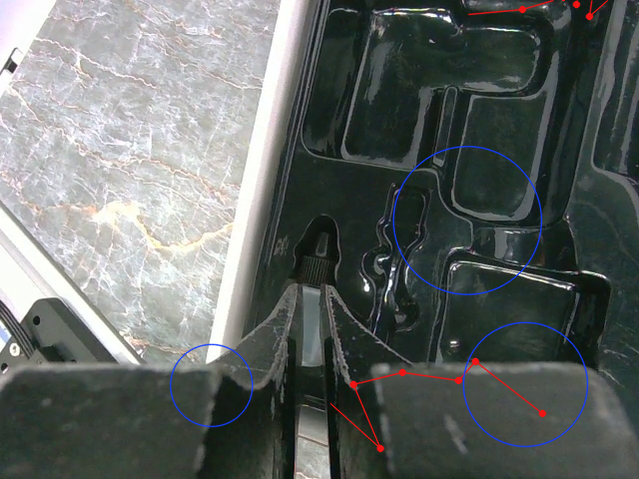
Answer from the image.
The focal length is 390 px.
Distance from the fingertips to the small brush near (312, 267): 1 cm.
